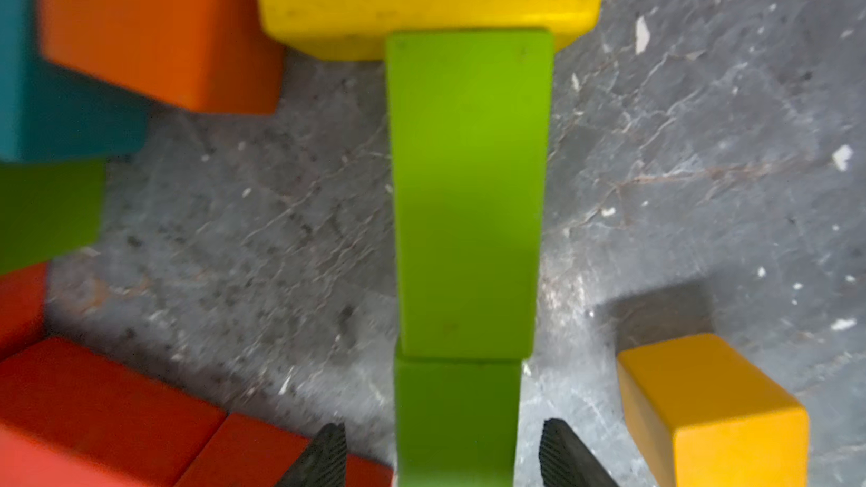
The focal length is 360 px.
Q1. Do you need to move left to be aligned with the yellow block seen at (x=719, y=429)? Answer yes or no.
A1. No.

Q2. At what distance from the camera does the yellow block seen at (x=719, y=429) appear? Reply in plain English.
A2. Around 7.8 centimeters.

